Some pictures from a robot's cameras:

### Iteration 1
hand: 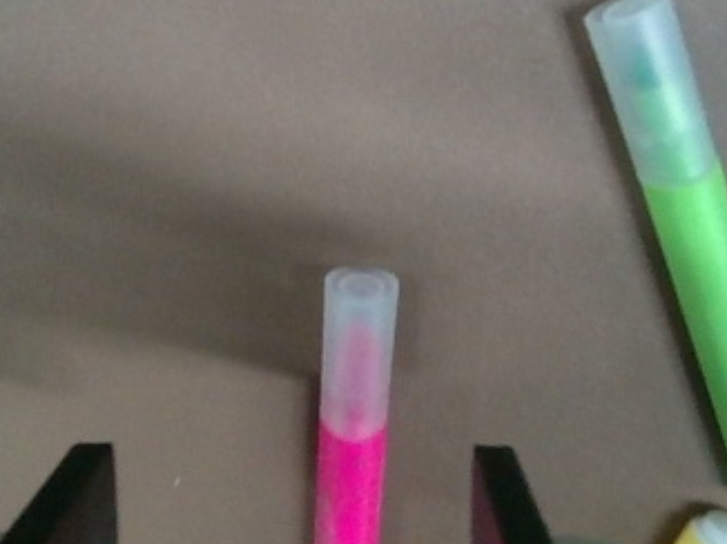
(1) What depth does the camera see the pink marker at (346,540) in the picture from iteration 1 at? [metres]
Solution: 0.212
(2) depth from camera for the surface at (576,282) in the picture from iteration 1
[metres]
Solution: 0.188

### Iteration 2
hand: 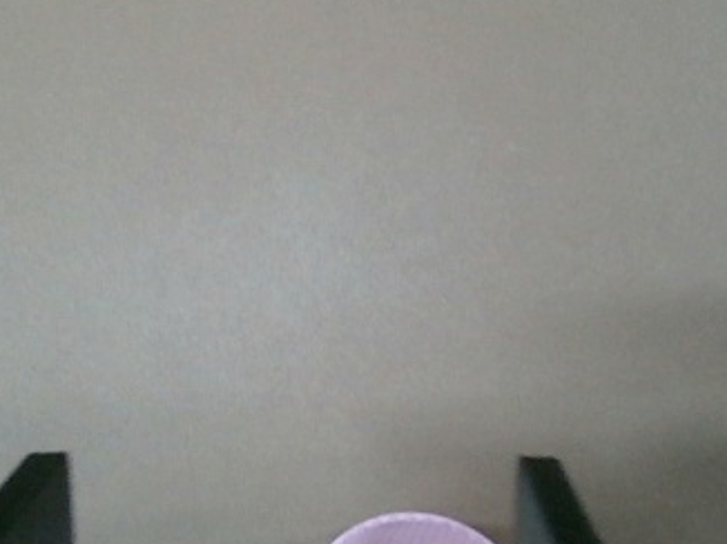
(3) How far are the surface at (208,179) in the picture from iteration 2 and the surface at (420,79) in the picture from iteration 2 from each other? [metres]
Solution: 0.086
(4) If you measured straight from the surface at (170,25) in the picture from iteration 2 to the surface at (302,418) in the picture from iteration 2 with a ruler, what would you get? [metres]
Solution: 0.156
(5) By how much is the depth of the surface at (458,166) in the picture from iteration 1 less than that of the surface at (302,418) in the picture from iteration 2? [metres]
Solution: 0.134
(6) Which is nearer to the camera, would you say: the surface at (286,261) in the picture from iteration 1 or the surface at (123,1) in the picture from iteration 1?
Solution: surface at (123,1) in the picture from iteration 1
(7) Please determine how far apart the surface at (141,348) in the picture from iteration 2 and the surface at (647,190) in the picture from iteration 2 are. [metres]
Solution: 0.188
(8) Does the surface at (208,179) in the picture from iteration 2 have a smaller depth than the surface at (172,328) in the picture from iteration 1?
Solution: No.
